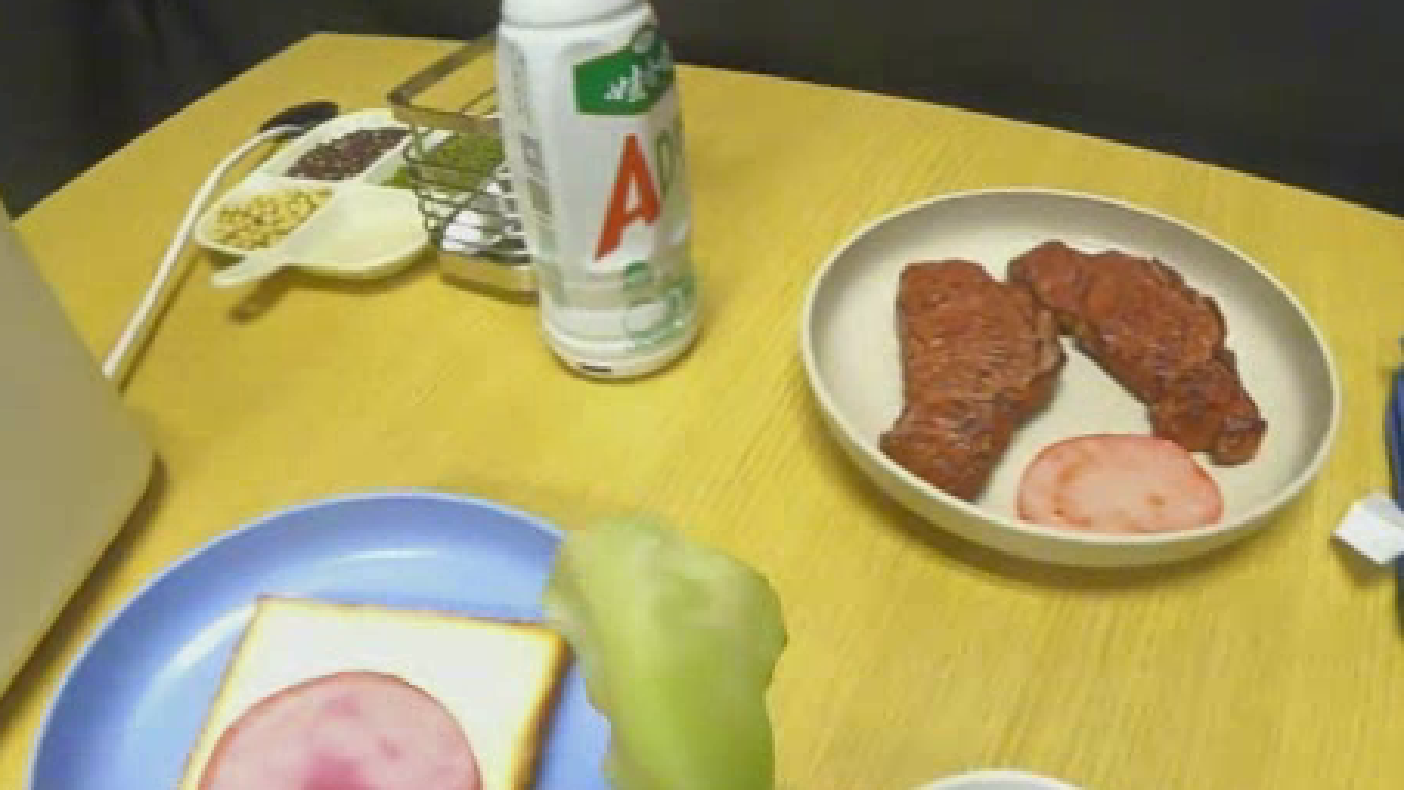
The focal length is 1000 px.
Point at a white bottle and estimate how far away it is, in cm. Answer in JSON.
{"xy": [581, 60], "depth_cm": 29.8}
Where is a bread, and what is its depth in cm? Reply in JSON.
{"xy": [376, 695], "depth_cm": 25.3}
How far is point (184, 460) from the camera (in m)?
0.38
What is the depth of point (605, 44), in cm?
29.7
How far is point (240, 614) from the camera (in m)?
0.29
